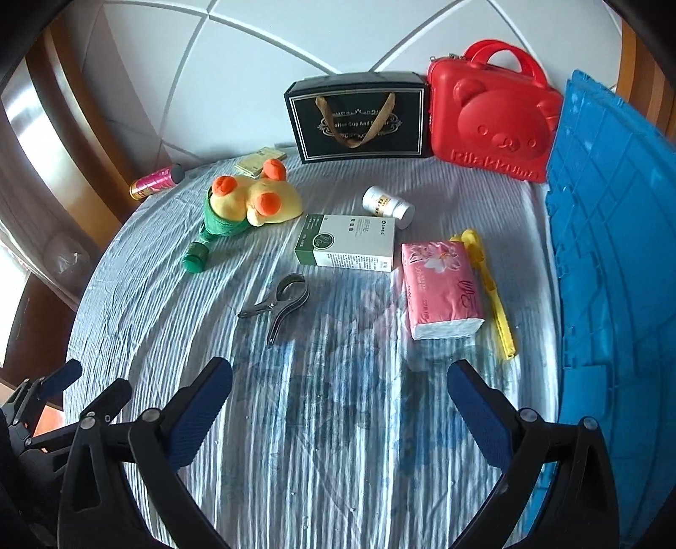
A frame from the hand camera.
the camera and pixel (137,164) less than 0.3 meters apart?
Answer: Nope
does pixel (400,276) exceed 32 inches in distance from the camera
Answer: Nope
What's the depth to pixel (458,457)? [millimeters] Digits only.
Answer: 221
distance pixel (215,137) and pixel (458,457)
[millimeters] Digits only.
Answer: 844
